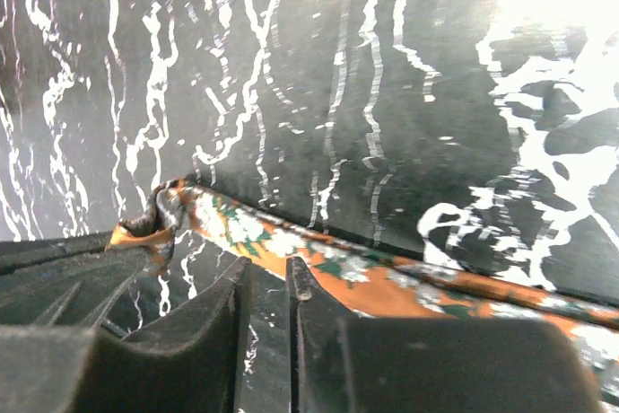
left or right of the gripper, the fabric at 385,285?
Looks like right.
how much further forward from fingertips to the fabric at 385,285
Approx. 11 mm.
